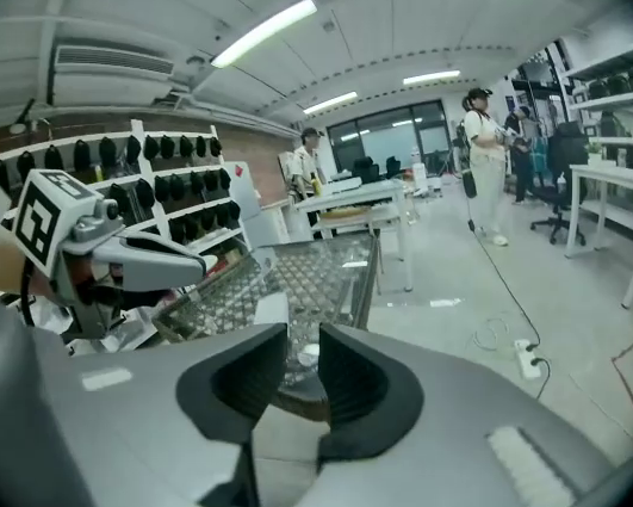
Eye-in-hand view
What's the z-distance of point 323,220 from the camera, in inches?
51.3
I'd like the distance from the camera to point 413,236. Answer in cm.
214.7
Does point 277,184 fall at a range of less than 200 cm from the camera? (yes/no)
No
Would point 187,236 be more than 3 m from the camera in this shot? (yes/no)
No
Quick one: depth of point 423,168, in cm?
390.2
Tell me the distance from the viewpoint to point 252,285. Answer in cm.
56.7
